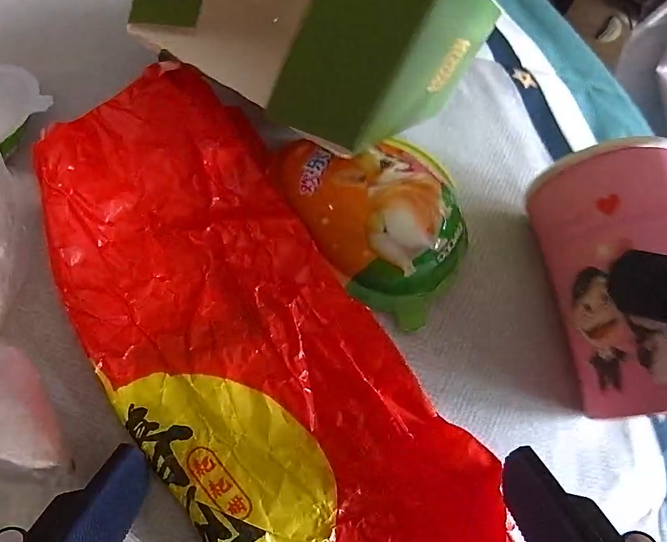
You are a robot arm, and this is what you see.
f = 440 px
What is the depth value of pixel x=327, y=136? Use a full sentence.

The distance from the camera to pixel x=327, y=136 is 0.111 m.

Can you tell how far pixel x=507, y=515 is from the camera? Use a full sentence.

The range from the camera to pixel x=507, y=515 is 0.102 m.

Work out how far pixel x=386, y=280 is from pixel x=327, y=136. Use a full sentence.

In the real scene, pixel x=386, y=280 and pixel x=327, y=136 are separated by 0.045 m, point to point.

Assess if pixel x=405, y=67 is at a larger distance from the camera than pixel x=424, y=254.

No

